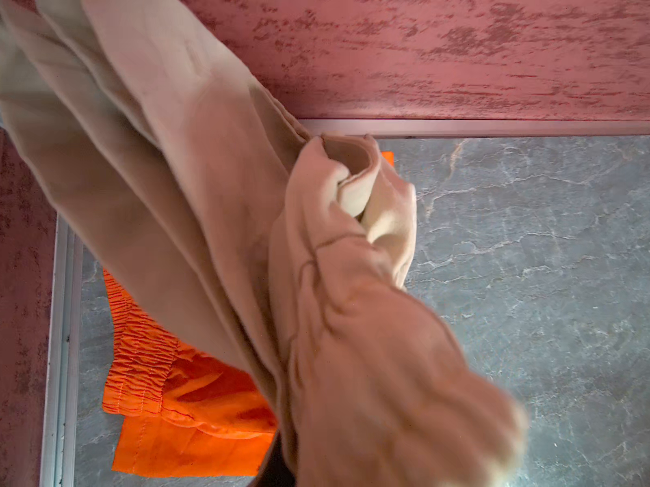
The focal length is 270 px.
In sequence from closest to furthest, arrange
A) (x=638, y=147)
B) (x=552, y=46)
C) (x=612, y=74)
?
(x=552, y=46)
(x=612, y=74)
(x=638, y=147)

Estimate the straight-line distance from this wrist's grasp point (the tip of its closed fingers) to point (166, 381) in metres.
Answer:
0.21

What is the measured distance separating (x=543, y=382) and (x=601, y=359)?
0.08m

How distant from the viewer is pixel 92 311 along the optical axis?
0.28m

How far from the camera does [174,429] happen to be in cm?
25.7

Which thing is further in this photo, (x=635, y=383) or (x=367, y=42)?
(x=635, y=383)

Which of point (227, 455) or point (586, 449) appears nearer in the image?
point (227, 455)

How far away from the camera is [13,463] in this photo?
0.26 meters

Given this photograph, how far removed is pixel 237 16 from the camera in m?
0.21

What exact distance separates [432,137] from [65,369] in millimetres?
485

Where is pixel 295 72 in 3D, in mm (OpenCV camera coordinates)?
(-29, -158, 269)

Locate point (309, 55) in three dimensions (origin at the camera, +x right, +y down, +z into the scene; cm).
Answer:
(-1.4, -16.1, 24.9)

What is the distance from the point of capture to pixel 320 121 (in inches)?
13.15

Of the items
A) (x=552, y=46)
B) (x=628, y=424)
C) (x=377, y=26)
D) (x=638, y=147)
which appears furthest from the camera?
(x=638, y=147)

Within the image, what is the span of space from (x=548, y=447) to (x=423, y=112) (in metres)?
0.40

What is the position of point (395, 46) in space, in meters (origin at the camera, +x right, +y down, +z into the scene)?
(0.063, -0.165, 0.243)

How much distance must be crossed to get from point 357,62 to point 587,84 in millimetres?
276

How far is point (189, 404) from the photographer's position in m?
0.23

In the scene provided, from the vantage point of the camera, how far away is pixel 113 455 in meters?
0.26

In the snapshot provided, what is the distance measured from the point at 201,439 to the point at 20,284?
0.24m

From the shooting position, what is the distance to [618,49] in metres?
0.26

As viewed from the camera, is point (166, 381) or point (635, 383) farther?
point (635, 383)

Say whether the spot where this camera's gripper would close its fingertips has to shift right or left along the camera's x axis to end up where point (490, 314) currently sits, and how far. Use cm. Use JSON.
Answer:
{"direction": "right", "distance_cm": 19.6}

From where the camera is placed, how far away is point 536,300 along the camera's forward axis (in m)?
0.33

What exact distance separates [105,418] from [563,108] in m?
0.63

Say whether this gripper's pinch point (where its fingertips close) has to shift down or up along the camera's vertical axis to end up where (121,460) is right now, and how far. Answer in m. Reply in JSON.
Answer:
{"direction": "down", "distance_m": 0.132}

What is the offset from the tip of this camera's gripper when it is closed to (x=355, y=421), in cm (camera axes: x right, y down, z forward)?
(0.8, -1.4, -3.5)
